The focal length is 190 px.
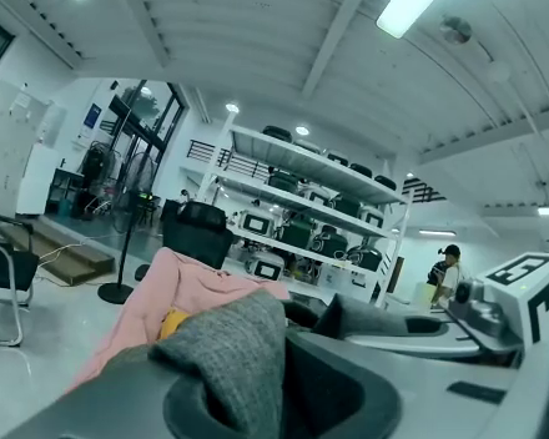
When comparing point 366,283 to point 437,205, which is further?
point 437,205

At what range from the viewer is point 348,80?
1.83 m

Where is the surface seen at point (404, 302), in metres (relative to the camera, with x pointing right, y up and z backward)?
(1.711, -1.054, -2.023)

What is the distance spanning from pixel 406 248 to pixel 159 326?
6464 mm

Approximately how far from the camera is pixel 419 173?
8.425 feet

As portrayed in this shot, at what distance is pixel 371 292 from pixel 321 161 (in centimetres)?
147.9

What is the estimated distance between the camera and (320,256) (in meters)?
1.65

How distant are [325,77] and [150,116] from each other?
5.82 m

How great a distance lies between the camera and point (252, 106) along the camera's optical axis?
5.93 m

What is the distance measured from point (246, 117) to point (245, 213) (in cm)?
568.5

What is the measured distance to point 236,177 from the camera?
1.57 metres

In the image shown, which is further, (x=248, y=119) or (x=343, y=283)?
(x=248, y=119)

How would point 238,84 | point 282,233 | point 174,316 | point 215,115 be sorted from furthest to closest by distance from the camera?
point 215,115, point 238,84, point 282,233, point 174,316

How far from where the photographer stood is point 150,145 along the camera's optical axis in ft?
18.59

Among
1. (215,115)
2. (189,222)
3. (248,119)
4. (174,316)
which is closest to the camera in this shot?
(174,316)

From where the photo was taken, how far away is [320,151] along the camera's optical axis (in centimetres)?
194.6

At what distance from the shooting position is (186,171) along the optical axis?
7.57 m

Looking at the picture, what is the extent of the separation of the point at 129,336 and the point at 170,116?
26.274 ft

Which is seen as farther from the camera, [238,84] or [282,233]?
[238,84]

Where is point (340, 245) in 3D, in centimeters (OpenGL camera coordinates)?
(66.6, -25.4, -184.0)

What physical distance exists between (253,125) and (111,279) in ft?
20.17

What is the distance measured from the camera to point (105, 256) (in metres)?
1.89

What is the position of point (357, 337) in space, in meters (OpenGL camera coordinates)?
(0.065, -0.091, -0.123)
